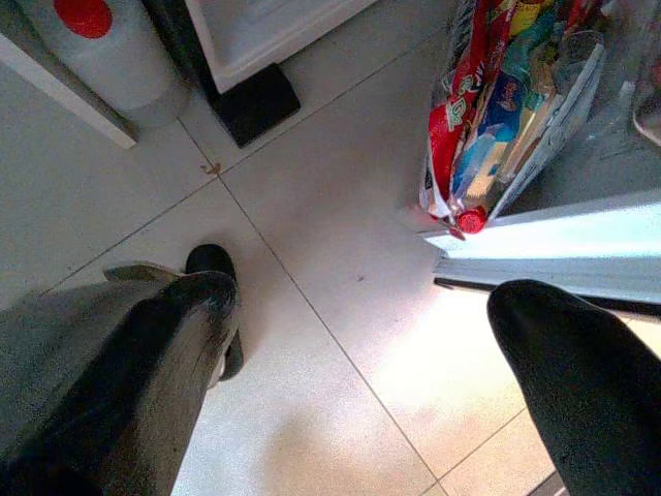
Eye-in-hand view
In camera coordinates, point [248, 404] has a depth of 613mm.
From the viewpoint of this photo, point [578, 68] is 308mm away.
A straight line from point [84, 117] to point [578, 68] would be 537mm long.
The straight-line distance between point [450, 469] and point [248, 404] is 329mm.
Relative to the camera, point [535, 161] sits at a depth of 320mm.
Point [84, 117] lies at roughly 521mm from the camera.
